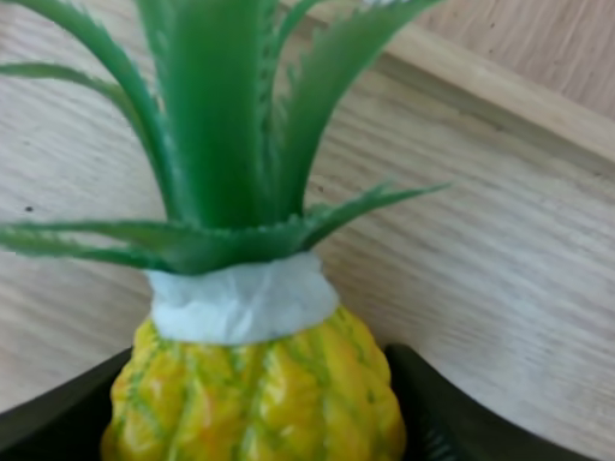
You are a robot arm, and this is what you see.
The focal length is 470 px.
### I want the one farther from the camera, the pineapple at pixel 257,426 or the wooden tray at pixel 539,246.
My answer is the wooden tray.

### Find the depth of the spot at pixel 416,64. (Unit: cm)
The spot at pixel 416,64 sits about 10.3 centimetres away.

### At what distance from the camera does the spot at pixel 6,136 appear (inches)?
Approximately 4.9 inches.

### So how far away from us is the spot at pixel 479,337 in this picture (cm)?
Estimated at 12.0 centimetres.

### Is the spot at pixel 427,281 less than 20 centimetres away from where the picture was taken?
yes

